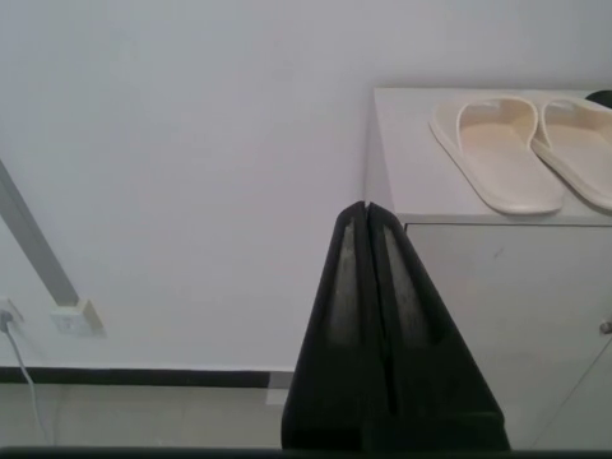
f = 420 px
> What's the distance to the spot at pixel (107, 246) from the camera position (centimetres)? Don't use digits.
Seventy-one centimetres
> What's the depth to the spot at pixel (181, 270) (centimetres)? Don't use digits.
Seventy-four centimetres
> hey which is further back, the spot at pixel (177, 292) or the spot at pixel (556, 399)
The spot at pixel (177, 292)
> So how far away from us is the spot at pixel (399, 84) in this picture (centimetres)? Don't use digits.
Fifty-three centimetres
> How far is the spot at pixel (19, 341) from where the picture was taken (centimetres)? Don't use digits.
Eighty-nine centimetres
